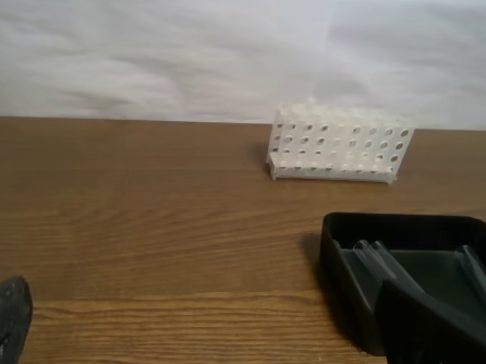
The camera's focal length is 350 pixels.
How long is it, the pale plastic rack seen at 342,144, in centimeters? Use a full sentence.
The object referred to as the pale plastic rack seen at 342,144 is roughly 19.1 centimeters long.
